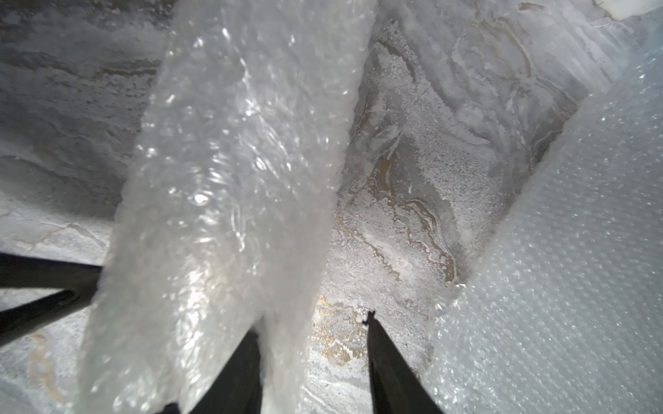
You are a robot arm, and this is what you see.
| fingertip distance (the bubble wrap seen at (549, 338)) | 10 in |
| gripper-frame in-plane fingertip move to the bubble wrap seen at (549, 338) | right by 9 in, down by 5 in |
